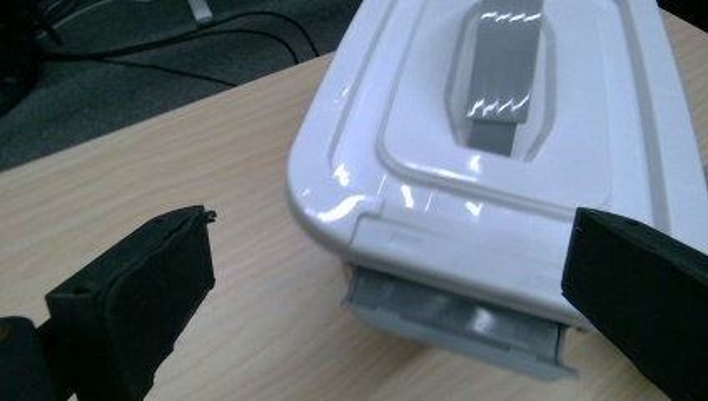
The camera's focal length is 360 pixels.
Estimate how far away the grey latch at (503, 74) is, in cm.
14.6
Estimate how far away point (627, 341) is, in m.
0.073
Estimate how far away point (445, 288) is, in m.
0.133
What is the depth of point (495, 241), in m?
0.136
